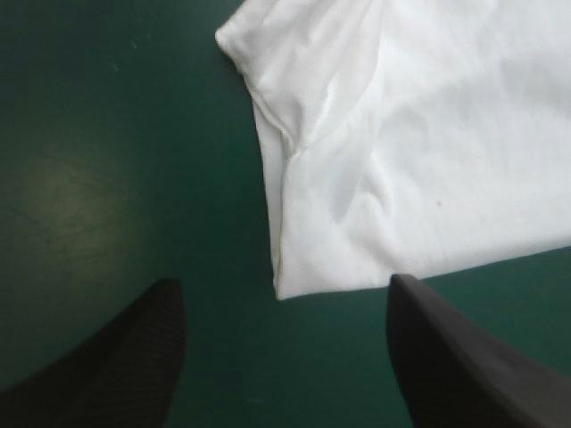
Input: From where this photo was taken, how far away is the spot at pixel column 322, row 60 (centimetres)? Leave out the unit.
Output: 17.8
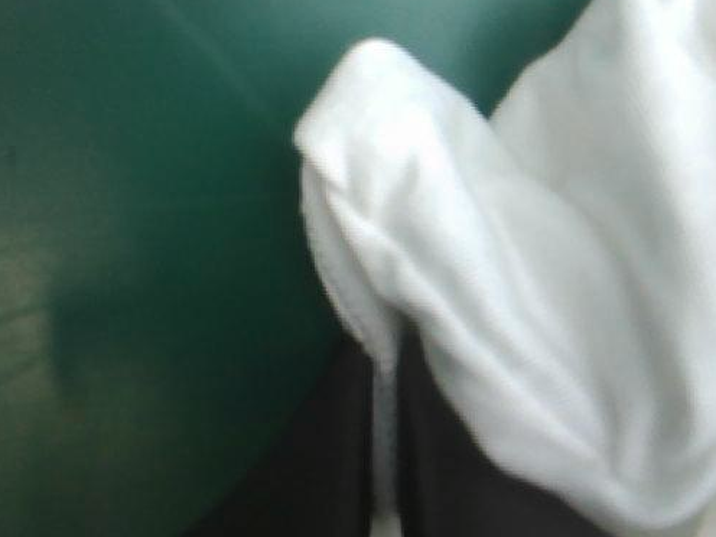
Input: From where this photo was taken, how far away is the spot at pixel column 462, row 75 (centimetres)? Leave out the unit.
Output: 10.7
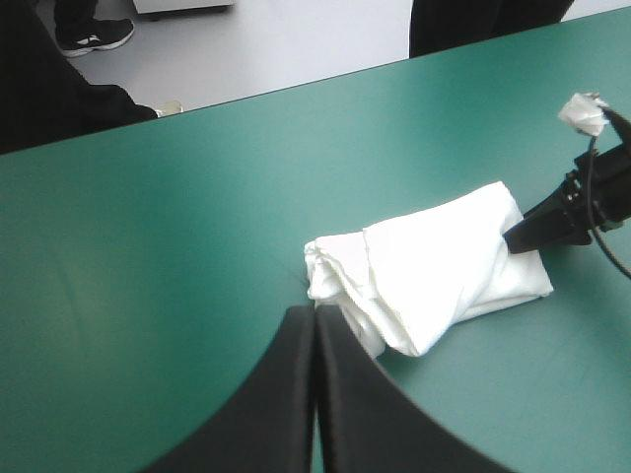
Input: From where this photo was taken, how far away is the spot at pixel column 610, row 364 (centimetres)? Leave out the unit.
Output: 45.2
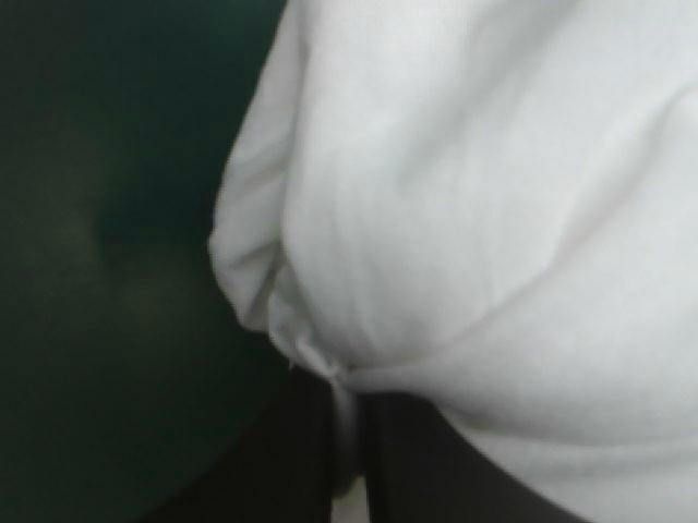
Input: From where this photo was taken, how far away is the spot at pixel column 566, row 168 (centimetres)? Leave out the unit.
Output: 9.6
